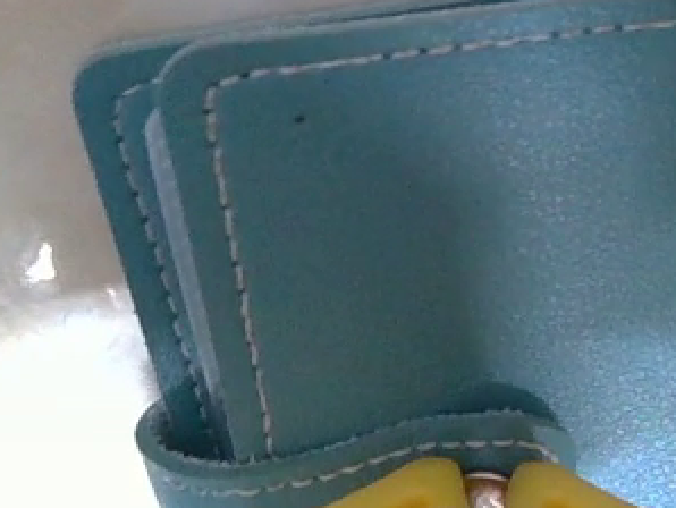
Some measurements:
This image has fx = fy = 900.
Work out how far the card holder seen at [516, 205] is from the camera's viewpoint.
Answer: 0.082 m
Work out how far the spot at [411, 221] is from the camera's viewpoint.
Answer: 0.081 m
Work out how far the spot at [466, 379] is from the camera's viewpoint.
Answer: 0.091 m
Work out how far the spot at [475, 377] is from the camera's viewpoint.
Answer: 0.091 m
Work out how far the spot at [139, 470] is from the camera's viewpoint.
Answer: 0.115 m
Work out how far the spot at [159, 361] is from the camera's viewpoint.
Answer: 0.097 m
